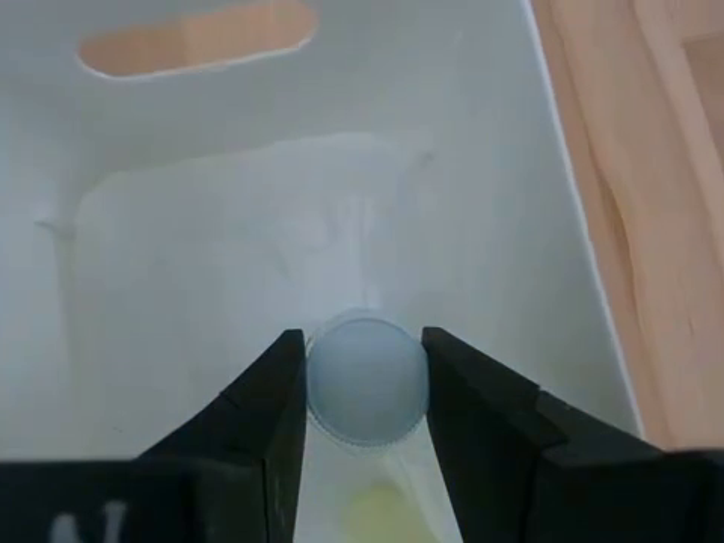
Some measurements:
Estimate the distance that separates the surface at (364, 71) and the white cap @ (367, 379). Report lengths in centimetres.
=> 9.0 centimetres
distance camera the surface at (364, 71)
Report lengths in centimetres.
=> 14.1 centimetres
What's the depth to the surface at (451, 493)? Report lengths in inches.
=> 3.5 inches
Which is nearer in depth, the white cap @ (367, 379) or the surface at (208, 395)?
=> the white cap @ (367, 379)
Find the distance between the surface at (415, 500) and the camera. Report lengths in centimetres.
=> 15.8 centimetres
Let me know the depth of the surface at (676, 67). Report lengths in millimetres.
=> 192 millimetres
